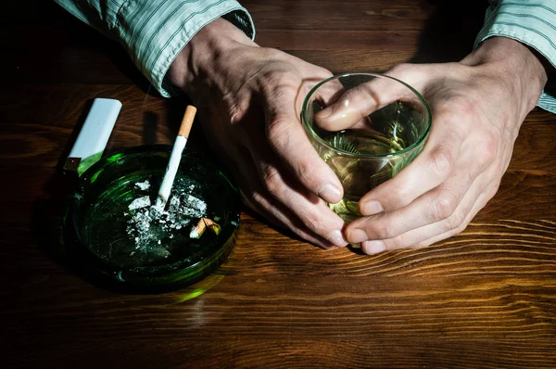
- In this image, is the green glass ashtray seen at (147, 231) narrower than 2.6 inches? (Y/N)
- N
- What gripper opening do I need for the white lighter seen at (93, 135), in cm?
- about 2.4 centimetres
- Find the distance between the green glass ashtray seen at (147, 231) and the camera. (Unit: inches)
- about 19.0 inches
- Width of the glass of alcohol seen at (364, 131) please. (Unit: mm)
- about 86 millimetres
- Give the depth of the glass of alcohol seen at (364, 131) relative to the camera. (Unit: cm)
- about 50.5 centimetres
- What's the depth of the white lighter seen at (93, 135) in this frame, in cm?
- about 56.1 centimetres
